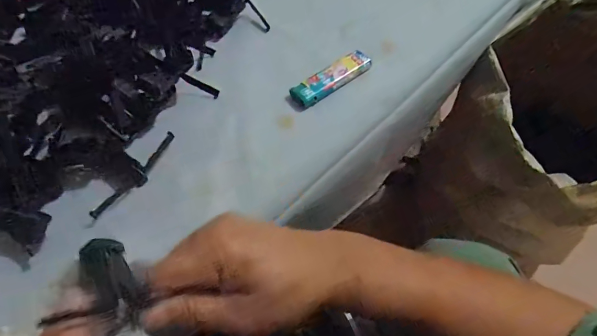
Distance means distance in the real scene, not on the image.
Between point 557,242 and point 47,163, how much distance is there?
0.484 m

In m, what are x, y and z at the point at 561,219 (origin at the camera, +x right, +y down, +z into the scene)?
(0.258, 0.050, 0.386)

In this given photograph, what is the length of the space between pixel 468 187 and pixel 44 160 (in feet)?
1.444

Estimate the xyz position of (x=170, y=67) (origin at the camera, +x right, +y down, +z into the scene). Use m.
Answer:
(-0.111, -0.087, 0.340)

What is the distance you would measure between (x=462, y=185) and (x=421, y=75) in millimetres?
174

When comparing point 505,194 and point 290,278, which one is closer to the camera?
point 290,278

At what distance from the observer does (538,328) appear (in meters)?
0.244

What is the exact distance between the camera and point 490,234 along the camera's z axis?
0.479 meters

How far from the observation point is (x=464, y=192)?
1.598 feet

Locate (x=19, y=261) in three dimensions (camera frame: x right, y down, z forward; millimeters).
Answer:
(-198, 67, 279)

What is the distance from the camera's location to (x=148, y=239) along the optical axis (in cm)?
26.6

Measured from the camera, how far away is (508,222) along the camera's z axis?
44.9 centimetres

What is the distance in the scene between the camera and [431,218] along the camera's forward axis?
1.790 feet

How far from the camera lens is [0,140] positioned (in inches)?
12.24

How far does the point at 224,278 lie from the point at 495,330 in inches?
6.72

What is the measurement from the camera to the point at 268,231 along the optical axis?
9.32 inches

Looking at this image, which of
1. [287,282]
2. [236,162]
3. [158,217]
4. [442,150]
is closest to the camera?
[287,282]

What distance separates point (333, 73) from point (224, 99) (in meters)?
0.100

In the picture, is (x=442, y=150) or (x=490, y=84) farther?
(x=442, y=150)

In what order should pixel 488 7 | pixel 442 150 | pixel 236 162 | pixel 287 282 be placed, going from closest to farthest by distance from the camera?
pixel 287 282 < pixel 236 162 < pixel 488 7 < pixel 442 150

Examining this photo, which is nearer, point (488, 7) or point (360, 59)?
point (360, 59)

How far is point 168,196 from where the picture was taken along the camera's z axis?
0.300 metres

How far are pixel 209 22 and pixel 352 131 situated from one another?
0.180 meters
